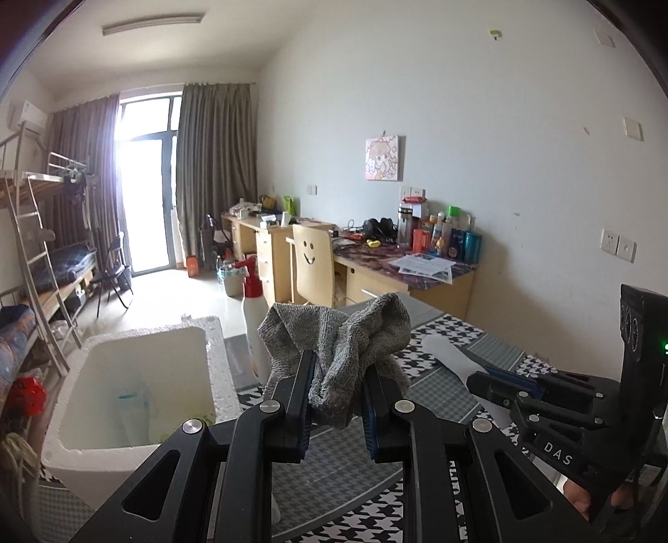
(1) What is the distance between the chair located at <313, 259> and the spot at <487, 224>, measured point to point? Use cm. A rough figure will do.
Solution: 88 centimeters.
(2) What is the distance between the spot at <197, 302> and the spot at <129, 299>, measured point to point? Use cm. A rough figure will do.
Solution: 95 centimeters.
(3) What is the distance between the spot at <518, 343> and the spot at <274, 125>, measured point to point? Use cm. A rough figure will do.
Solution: 327 centimeters.
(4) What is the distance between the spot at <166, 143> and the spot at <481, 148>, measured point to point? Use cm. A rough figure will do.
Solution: 372 centimeters.
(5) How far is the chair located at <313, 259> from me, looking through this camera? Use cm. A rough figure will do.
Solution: 126 centimeters.
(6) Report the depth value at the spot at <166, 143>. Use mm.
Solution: 2564 millimeters.
